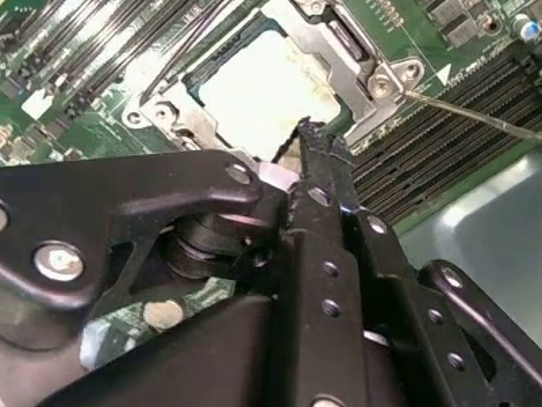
Answer this for the image: the spot at pixel (x=183, y=399) closer to the camera than the cpu located at (x=253, y=92)? Return a boolean.
Answer:
true
Check whether the distance from the camera to the spot at pixel (x=34, y=373) is below 0.1 m. Return a boolean.
Answer:
true
Depth reading at the thin metal lever located at (x=481, y=118) in meters?
Answer:
0.210 m
How much distance separates the camera from the spot at pixel (x=130, y=287) in meters?
Answer:
0.099 m
Is the distance from the camera to the spot at pixel (x=100, y=381) smaller than the distance from the camera to the spot at pixel (x=431, y=144)? Return a boolean.
Answer:
true
